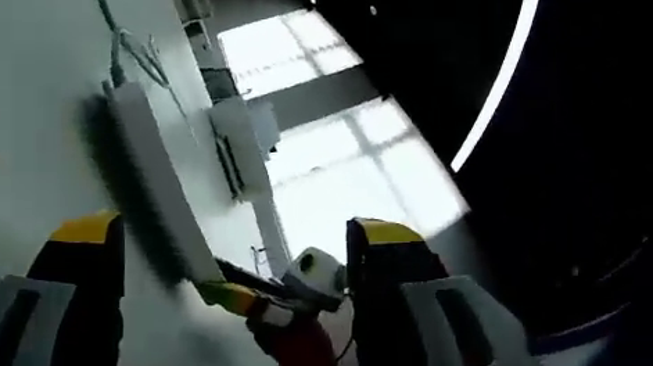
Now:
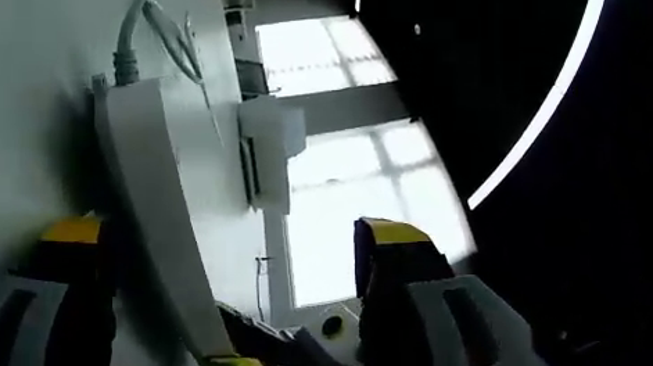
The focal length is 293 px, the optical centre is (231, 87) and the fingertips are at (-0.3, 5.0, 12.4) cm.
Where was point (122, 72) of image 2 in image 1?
[117, 79]
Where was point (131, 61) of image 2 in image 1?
[120, 72]
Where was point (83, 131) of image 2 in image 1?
[99, 125]
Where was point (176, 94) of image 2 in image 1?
[156, 98]
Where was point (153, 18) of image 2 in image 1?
[126, 43]
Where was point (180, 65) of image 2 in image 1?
[152, 76]
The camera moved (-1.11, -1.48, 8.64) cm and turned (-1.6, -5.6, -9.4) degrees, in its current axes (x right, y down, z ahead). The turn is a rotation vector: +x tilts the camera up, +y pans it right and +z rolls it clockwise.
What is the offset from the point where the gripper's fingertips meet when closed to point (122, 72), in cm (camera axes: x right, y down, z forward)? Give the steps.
Match in image 1: (117, 79)
Lens distortion: too large to triangulate
Estimated depth ≈ 13.2 cm
Right of the camera ≈ -5.1 cm
Down from the camera ≈ -0.7 cm
From the fingertips = (right, down, depth) − fingertips = (-5.1, -0.7, 13.2) − (-0.3, 5.0, 12.4) = (-4.8, -5.7, 0.8) cm
Is that point where the fingertips would close? no
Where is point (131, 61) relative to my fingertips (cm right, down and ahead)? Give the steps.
Match in image 1: (120, 72)
Lens distortion: too large to triangulate
Estimated depth ≈ 13.4 cm
Right of the camera ≈ -4.8 cm
Down from the camera ≈ -1.2 cm
From the fingertips = (right, down, depth) − fingertips = (-4.8, -1.2, 13.4) − (-0.3, 5.0, 12.4) = (-4.5, -6.2, 1.0) cm
Is that point where the fingertips would close? no
